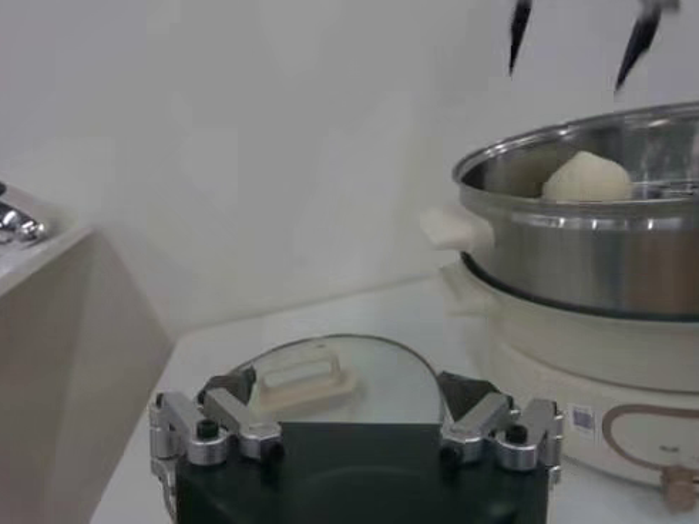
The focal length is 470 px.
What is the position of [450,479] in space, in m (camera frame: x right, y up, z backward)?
(0.029, -0.063, -0.137)

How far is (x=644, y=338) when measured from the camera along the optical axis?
0.294m

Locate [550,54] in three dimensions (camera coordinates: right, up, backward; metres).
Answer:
(0.264, 0.272, -0.624)

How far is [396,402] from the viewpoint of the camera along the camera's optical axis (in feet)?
1.596

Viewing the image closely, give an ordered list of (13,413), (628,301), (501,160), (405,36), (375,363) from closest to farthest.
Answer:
(628,301), (501,160), (375,363), (405,36), (13,413)

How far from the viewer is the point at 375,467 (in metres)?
0.142

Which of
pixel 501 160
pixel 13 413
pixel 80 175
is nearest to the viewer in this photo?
pixel 501 160

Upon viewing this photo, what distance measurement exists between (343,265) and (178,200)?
0.263 meters

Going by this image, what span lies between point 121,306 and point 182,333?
0.105 metres

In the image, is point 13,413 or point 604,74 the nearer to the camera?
point 604,74

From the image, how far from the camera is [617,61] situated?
0.632 m

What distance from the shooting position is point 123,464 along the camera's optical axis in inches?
18.92

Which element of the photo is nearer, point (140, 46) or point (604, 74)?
point (140, 46)

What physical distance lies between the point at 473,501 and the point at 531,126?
629 millimetres

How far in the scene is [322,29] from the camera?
0.597 metres

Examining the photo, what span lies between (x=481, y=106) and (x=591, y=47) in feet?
0.508

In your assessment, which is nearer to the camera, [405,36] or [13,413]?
[405,36]

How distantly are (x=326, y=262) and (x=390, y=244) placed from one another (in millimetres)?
102

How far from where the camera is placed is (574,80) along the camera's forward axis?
0.638 m

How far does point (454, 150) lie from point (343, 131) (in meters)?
0.159

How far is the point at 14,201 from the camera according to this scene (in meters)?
0.612

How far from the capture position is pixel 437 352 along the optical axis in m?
0.551

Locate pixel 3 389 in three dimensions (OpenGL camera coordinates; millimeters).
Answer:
(-600, -221, -781)
